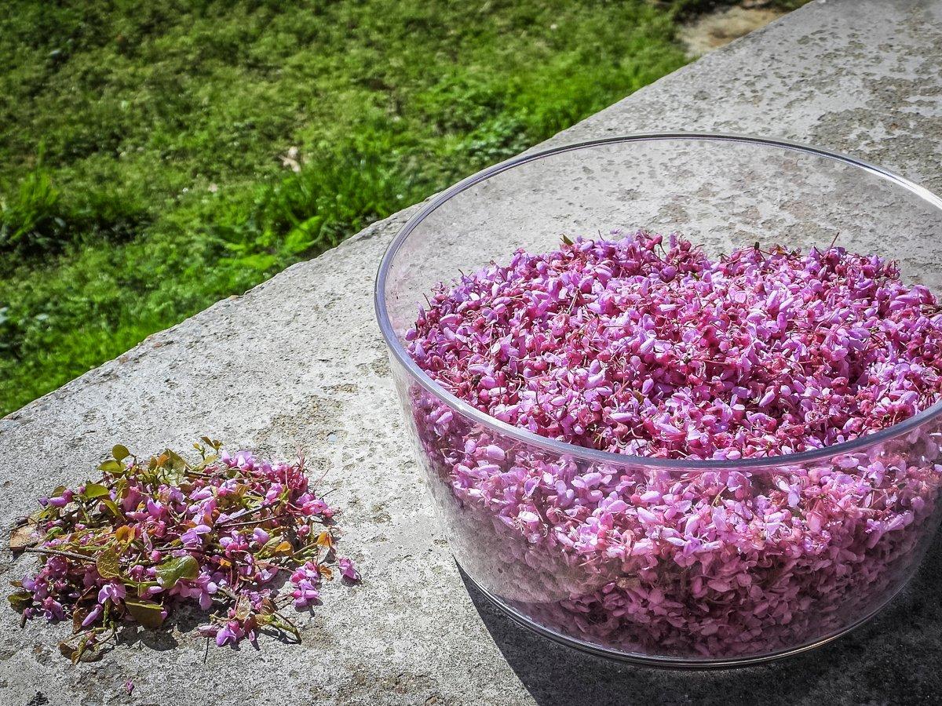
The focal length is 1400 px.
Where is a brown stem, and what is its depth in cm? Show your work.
Pixel: (58, 554)
Edges: (23, 547), (94, 558)
Size in pixels = sqrt((94 - 23)^2 + (558 - 547)^2) = 72 px
Real size ≈ 3.1 cm
Distance = focal length * real size / size in pixels = 1400 * 3.1 / 72 = 60.3 cm
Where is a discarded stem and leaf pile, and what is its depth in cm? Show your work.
Pixel: (179, 547)
Edges: (15, 584), (334, 530)
Size in pixels = sqrt((334 - 15)^2 + (584 - 530)^2) = 324 px
Real size ≈ 14.2 cm
Distance = focal length * real size / size in pixels = 1400 * 14.2 / 324 = 61.4 cm
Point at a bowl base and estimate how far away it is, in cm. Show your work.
Pixel: (669, 660)
Edges: (458, 569), (885, 607)
Size in pixels = sqrt((885 - 458)^2 + (607 - 569)^2) = 429 px
Real size ≈ 16.8 cm
Distance = focal length * real size / size in pixels = 1400 * 16.8 / 429 = 54.8 cm
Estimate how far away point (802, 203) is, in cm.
67.7
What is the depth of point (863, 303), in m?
0.61
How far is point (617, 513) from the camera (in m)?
0.50
